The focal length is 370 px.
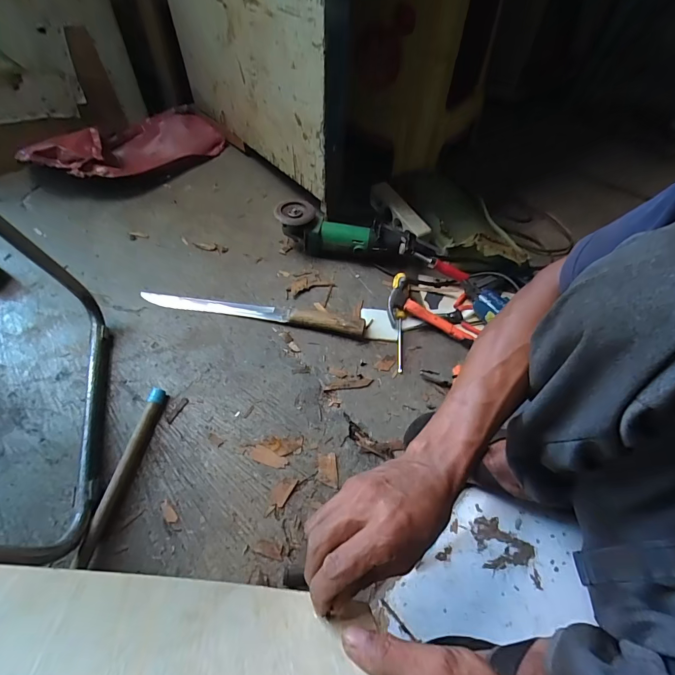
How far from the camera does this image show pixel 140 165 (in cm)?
89.4

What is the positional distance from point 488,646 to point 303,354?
46.9 cm

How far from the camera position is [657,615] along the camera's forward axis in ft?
0.86

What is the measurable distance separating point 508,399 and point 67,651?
35.0cm

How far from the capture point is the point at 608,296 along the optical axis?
229 millimetres

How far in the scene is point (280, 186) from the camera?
0.91 meters

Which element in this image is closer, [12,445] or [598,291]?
[598,291]

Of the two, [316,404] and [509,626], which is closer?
[509,626]

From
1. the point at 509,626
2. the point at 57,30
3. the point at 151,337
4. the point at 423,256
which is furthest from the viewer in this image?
the point at 57,30

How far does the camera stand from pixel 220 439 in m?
0.58

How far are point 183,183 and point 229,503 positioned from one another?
74.5 centimetres

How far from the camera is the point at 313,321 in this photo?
2.253 ft

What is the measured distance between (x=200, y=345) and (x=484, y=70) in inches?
38.77

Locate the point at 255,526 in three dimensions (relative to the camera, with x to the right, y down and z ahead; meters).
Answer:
(-0.113, 0.260, 0.519)

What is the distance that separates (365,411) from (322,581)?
1.208 feet

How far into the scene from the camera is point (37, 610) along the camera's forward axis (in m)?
0.22

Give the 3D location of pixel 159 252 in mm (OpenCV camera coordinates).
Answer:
(-371, -178, 777)

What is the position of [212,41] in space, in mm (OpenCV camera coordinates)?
(-268, -634, 792)

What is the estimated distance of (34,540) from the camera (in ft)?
1.59

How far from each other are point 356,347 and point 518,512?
358 millimetres

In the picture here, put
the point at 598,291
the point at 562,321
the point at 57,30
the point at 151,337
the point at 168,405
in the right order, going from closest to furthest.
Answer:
the point at 598,291 < the point at 562,321 < the point at 168,405 < the point at 151,337 < the point at 57,30

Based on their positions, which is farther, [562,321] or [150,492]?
[150,492]

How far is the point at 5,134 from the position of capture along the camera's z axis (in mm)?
910
